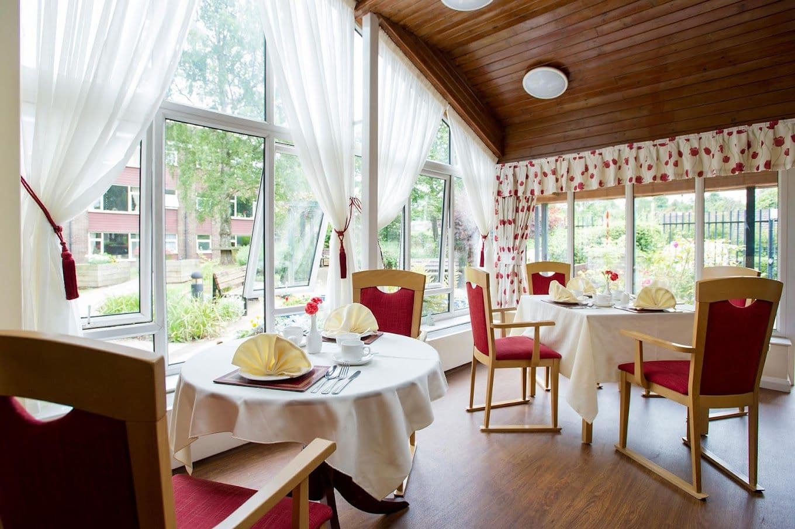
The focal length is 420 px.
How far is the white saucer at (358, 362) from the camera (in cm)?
164.8
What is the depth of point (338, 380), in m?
1.473
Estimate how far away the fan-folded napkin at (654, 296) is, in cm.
276.4
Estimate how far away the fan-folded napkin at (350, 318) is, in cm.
209.2
